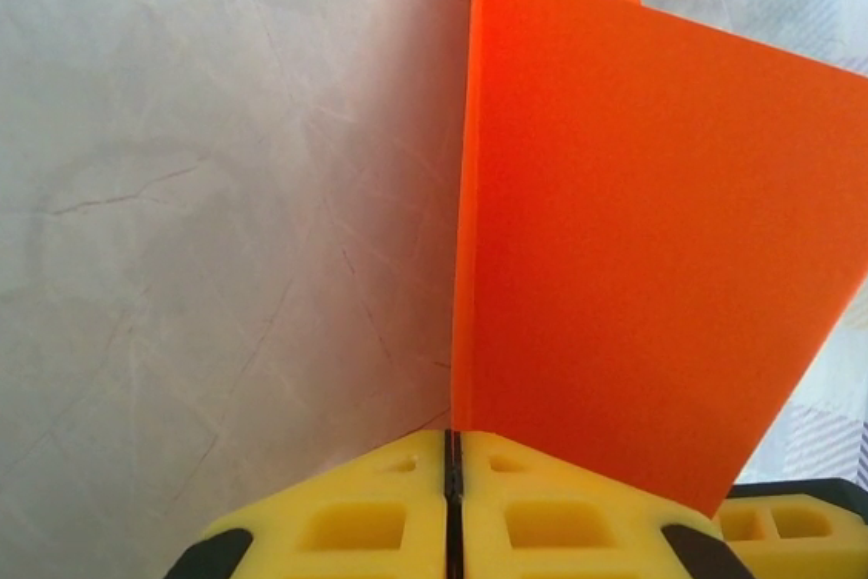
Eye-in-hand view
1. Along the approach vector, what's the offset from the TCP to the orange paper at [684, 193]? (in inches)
1.1
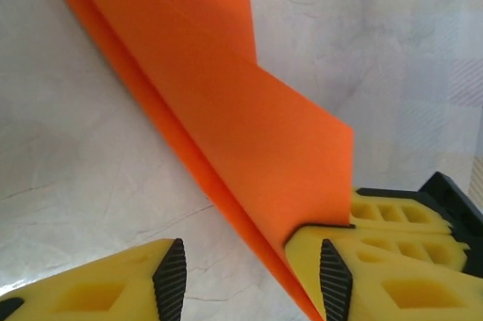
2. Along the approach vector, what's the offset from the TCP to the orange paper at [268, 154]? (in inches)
1.4
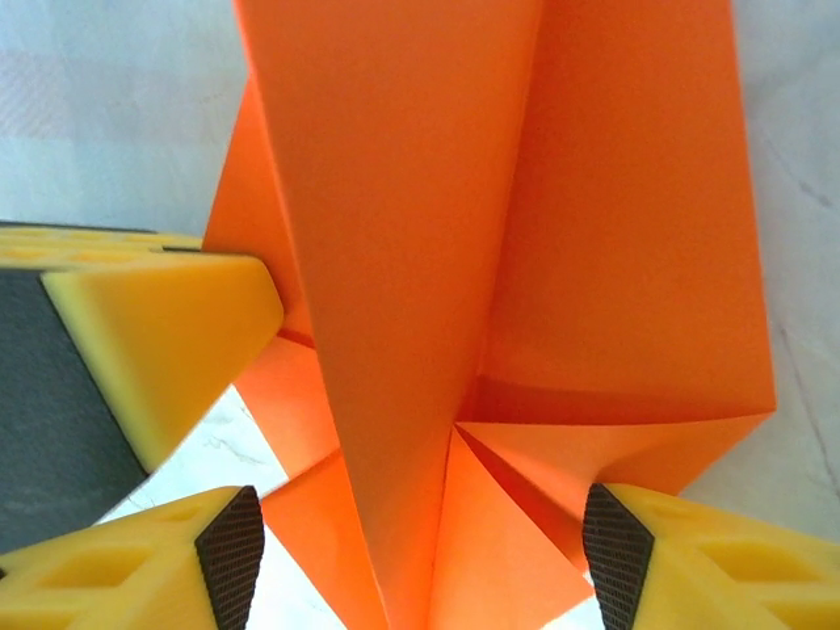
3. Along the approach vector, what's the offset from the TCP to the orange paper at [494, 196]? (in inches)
0.9
